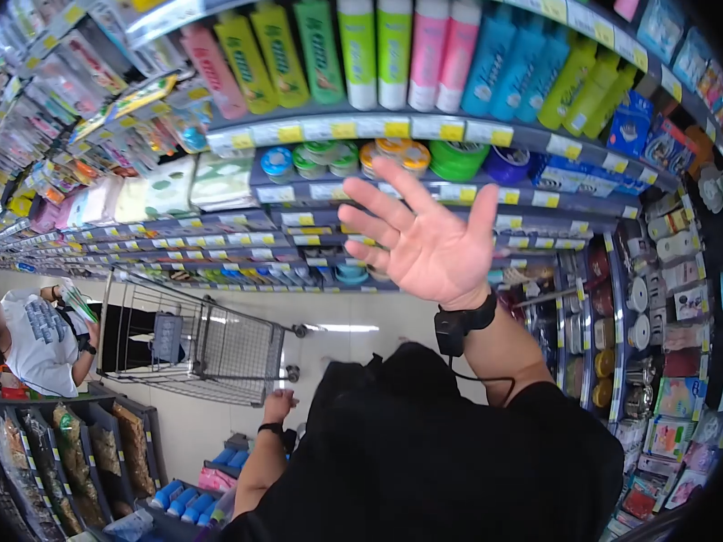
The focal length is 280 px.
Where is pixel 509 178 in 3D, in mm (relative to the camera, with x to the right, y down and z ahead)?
(346, -209, 550)

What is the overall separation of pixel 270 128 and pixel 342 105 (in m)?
0.120

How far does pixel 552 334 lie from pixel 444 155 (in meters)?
1.401

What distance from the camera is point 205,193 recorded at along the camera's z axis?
64.2cm

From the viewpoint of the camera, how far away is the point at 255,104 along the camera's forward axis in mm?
355

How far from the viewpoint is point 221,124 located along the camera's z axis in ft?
1.228

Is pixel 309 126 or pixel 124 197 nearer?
pixel 309 126

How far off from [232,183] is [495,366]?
68.8 centimetres

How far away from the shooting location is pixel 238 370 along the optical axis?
125.5 cm

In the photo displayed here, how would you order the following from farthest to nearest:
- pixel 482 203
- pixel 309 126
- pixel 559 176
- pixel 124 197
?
1. pixel 124 197
2. pixel 559 176
3. pixel 309 126
4. pixel 482 203

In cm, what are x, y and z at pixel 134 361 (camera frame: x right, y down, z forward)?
(-139.3, 58.8, 122.8)

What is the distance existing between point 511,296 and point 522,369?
1190mm

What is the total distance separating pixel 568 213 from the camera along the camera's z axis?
0.725 meters

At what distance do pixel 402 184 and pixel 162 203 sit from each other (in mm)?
733

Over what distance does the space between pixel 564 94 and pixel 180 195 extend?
892mm

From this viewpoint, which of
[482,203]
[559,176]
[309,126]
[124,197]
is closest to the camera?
[482,203]

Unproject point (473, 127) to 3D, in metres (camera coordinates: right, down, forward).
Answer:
(0.181, -0.222, 0.370)

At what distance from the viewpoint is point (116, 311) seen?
0.837 metres

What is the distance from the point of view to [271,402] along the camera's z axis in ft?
2.204

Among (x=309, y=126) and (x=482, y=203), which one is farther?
(x=309, y=126)

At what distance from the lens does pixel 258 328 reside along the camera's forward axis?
127.7 cm

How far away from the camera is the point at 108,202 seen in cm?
63.7
